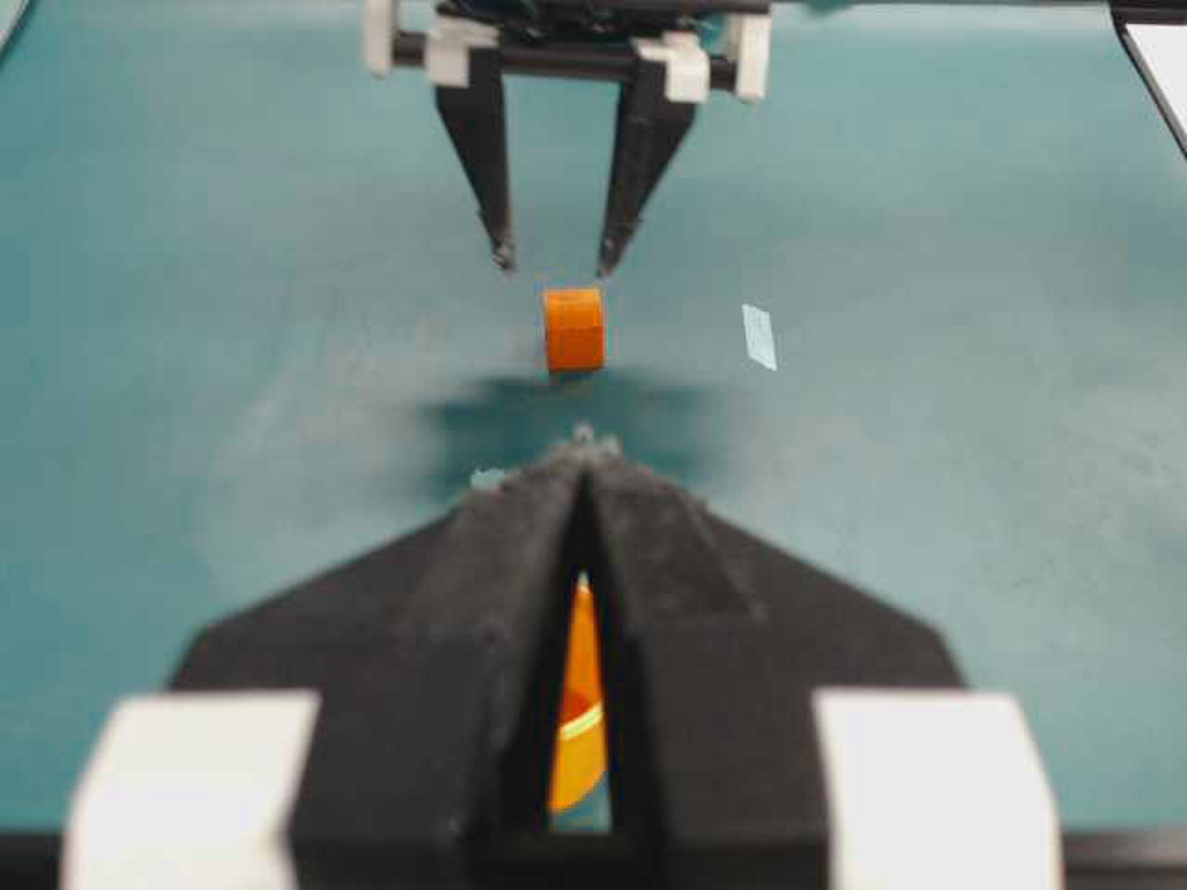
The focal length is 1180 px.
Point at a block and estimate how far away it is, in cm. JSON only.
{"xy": [574, 330], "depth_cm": 47.4}
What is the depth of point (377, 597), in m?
0.08
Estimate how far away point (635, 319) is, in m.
0.52
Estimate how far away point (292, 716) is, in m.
0.06
